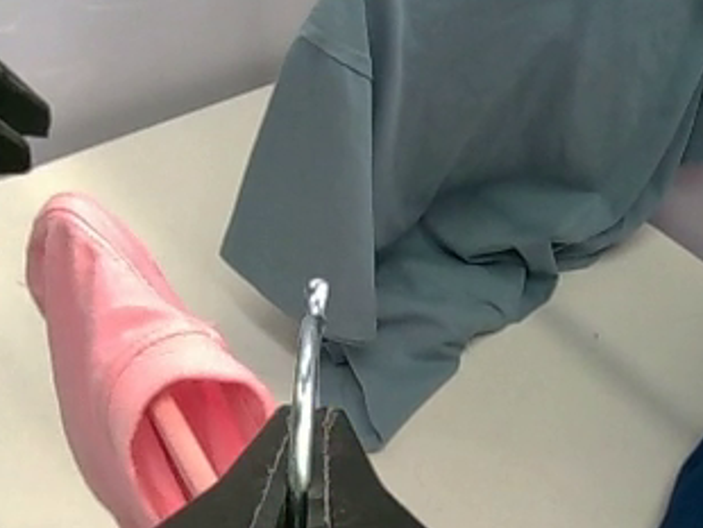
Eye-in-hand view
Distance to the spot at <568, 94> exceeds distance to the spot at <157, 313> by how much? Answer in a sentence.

Along the optical axis, the spot at <568, 94> is offset behind the spot at <157, 313> by 19.5 in.

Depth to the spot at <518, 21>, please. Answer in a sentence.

The distance between the camera and the spot at <518, 21> comes out to 24.9 in.

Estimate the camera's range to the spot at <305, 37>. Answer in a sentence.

The distance from the camera to the spot at <305, 37> is 21.4 in.

